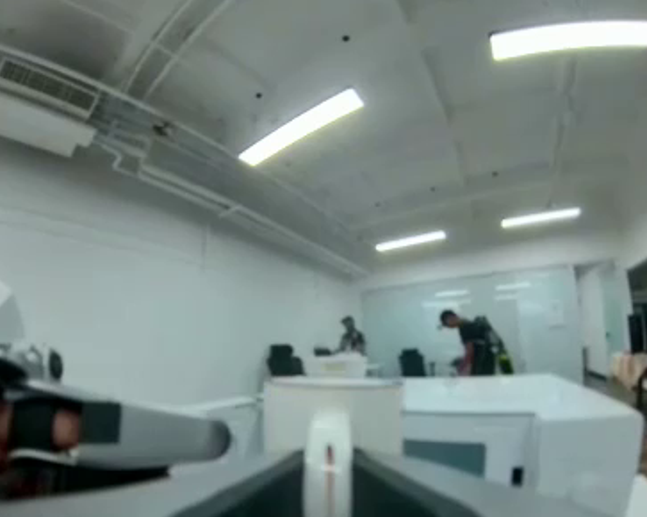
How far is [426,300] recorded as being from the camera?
535.5 cm

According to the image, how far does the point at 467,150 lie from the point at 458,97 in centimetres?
104.6

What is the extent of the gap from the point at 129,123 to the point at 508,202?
19.080 ft

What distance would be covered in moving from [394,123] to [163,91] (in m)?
2.759

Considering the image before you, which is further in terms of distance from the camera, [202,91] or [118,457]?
[202,91]

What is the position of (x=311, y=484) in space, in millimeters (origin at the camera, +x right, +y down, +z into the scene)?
(-5, 83, 78)

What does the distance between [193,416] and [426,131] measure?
404.1cm

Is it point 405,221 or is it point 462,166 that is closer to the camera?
point 462,166

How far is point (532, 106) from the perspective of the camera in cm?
266.2

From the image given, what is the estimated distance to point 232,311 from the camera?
11.563 ft

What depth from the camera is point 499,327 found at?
14.029ft

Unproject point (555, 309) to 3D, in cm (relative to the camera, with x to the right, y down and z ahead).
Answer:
(407.1, 68.7, 380.0)

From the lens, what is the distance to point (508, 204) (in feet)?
15.116

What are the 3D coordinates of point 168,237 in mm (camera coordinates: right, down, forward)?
(-1914, -316, 3143)

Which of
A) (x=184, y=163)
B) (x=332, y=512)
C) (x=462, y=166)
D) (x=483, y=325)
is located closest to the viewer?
(x=332, y=512)

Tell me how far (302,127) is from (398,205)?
3.359m

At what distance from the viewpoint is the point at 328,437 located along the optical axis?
3.41 inches

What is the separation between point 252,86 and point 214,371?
335.0cm

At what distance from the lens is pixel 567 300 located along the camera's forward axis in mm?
3711

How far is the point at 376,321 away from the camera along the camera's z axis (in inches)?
229.94

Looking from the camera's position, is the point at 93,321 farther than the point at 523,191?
No

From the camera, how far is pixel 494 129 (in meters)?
3.177

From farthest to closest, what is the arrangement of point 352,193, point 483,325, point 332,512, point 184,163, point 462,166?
point 352,193 → point 462,166 → point 184,163 → point 483,325 → point 332,512
